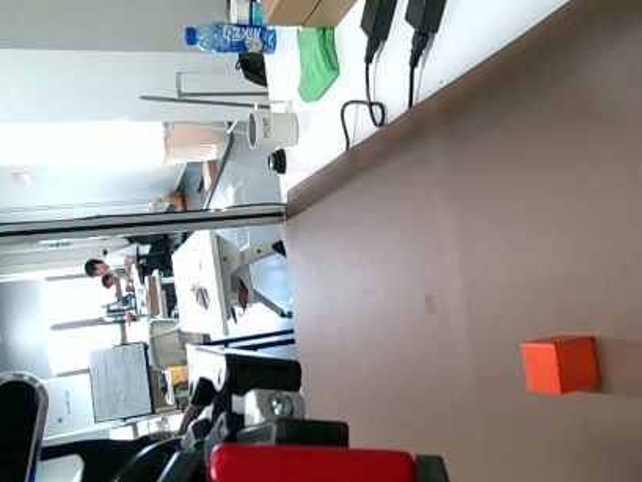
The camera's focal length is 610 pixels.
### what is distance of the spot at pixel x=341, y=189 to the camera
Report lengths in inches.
45 inches

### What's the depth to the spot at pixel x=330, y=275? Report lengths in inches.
49 inches

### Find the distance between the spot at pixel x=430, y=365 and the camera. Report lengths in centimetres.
88 centimetres

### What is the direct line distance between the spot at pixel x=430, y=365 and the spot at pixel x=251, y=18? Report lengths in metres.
1.03 metres

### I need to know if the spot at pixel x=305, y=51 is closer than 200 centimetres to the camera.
yes

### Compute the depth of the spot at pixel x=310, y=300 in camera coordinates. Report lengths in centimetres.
139 centimetres

